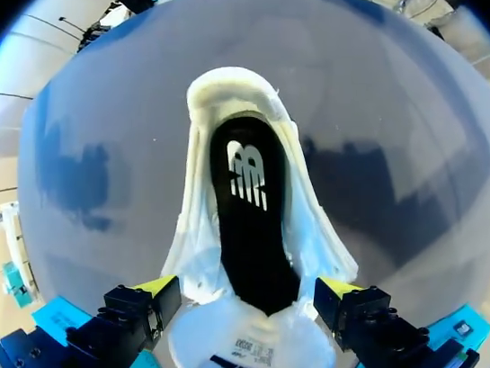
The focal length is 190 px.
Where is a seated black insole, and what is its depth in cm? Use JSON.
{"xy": [246, 152], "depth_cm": 15.1}
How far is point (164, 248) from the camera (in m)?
0.220
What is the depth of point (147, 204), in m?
0.215
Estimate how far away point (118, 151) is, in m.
0.210
